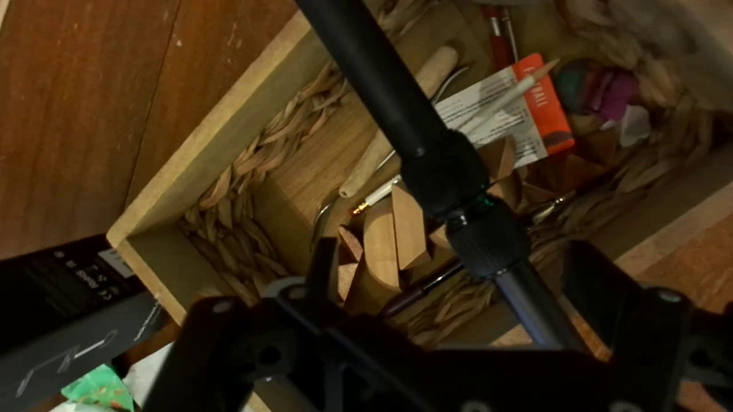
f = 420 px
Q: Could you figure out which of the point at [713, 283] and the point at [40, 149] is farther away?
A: The point at [40, 149]
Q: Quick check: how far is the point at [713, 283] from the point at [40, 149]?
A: 57.1 centimeters
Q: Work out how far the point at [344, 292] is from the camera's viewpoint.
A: 31.6 centimeters
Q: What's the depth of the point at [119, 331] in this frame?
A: 33.2 centimeters
